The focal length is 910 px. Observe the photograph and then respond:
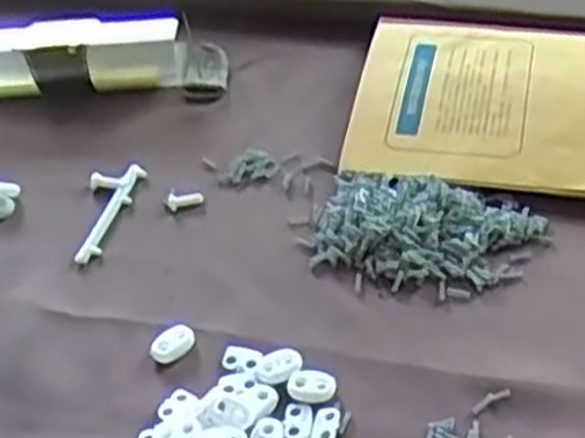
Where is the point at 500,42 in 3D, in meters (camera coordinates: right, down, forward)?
(0.132, -0.113, 0.576)

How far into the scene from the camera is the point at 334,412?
414 mm

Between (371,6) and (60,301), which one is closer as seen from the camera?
(60,301)

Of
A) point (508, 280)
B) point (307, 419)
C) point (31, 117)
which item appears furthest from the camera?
point (31, 117)

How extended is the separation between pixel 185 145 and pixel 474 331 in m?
0.221

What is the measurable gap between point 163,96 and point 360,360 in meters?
0.252

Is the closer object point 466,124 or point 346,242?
point 346,242

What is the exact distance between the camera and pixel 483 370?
1.388ft

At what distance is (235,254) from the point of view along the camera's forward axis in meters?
0.494

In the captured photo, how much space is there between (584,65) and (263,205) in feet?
0.723

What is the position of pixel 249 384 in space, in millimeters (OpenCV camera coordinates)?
(-20, 78, 429)

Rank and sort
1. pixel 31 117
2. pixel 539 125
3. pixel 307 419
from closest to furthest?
pixel 307 419, pixel 539 125, pixel 31 117

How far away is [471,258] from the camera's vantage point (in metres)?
0.468

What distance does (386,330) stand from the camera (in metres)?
0.448

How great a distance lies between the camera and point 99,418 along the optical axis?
1.406ft

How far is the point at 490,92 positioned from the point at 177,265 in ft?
0.697

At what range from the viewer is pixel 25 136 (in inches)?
22.85

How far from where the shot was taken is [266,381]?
0.430 m

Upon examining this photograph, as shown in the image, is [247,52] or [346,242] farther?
[247,52]

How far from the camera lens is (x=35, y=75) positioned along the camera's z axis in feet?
1.969

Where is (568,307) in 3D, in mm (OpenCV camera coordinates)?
(137, 44, 446)

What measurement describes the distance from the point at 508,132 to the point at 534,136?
0.065 ft

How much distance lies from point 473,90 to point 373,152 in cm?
7.5
